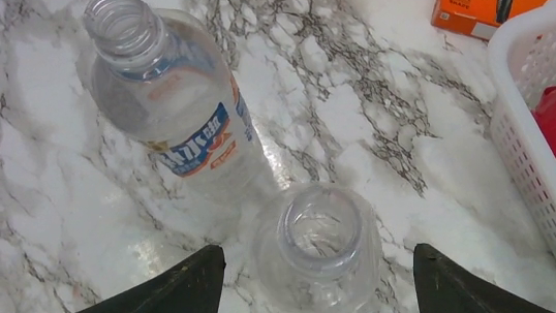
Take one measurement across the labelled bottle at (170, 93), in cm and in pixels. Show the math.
True size ≈ 6.4 cm
Edge pixels: (134, 139), (213, 40)
Apparent size = √((213 − 134)² + (139 − 40)²) = 127 px
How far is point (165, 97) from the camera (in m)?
0.192
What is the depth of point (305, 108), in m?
0.367
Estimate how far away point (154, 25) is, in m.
0.173
